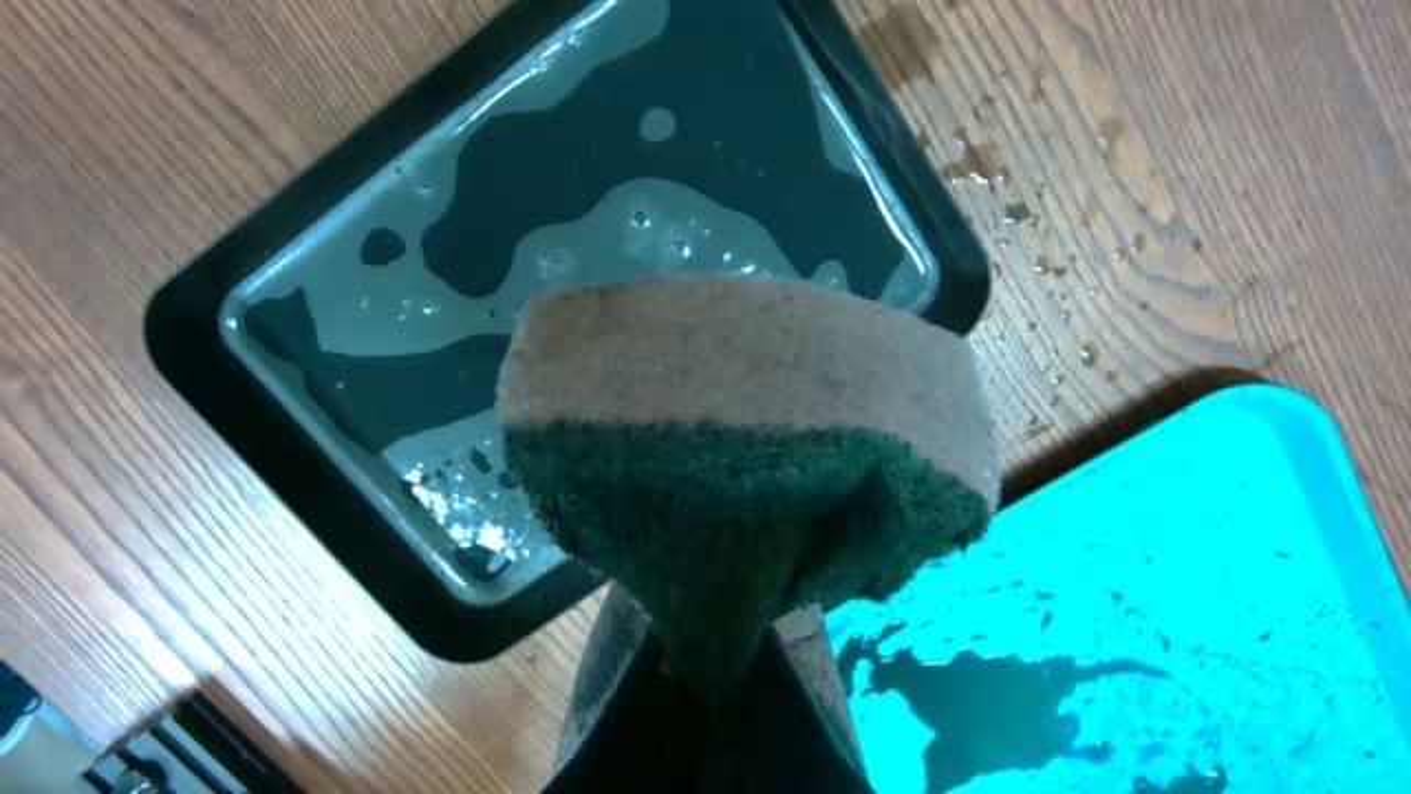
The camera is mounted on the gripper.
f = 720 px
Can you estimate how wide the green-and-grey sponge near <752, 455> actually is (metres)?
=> I'd put it at 0.044 m.
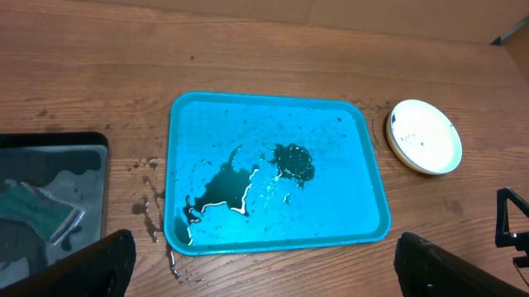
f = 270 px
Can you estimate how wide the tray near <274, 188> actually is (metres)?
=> I'd put it at 0.411 m.
